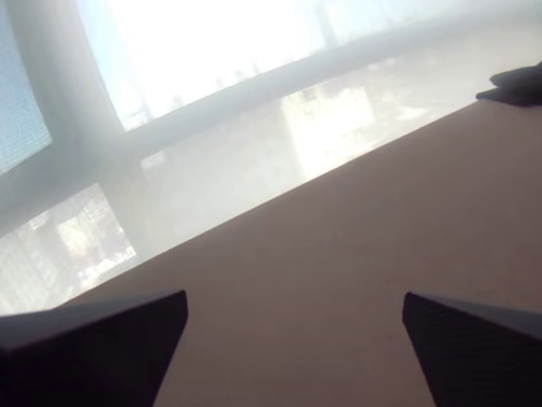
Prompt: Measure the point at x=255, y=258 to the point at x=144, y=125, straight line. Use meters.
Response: From the point at x=255, y=258 to the point at x=144, y=125 it is 0.389 meters.

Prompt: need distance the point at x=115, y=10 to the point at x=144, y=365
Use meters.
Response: Straight-line distance, the point at x=115, y=10 to the point at x=144, y=365: 0.660 meters.

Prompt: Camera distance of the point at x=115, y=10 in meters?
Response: From the lens, the point at x=115, y=10 is about 0.558 meters away.

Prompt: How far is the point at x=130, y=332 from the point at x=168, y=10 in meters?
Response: The point at x=130, y=332 and the point at x=168, y=10 sit about 0.651 meters from each other.

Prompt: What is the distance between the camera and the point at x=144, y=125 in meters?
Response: The camera is separated from the point at x=144, y=125 by 0.638 meters.

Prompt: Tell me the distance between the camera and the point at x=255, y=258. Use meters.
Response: The z-distance from the camera to the point at x=255, y=258 is 0.381 meters.

